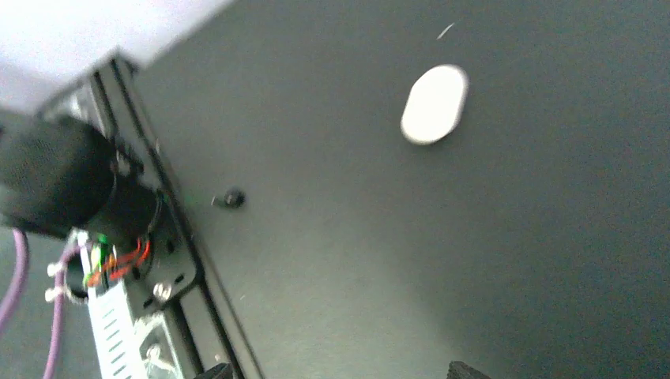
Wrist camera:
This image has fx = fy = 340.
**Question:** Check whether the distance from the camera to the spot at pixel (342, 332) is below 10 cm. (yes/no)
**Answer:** No.

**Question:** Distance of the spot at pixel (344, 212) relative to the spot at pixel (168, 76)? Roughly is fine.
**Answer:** 31 cm.

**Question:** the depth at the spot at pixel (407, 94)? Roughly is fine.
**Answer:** 31 cm.

